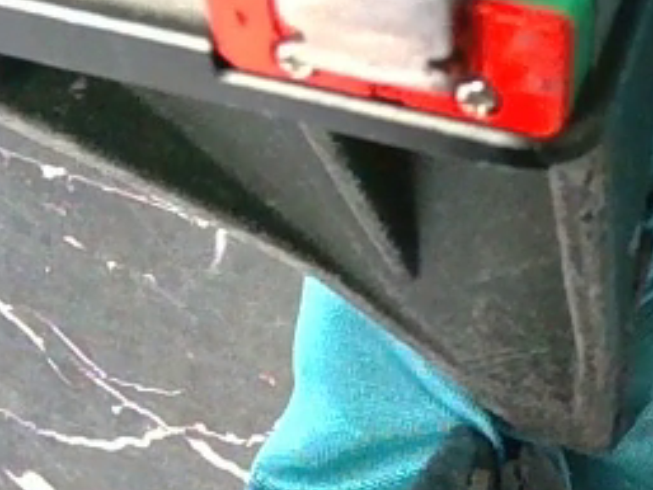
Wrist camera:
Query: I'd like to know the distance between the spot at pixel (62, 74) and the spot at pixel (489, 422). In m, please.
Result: 0.066
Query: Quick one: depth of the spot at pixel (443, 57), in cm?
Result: 5.3
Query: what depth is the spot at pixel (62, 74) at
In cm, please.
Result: 10.8
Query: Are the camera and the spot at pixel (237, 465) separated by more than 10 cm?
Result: Yes.
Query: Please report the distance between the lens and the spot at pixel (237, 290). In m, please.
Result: 0.185
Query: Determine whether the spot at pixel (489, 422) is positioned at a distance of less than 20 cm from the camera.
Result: Yes.
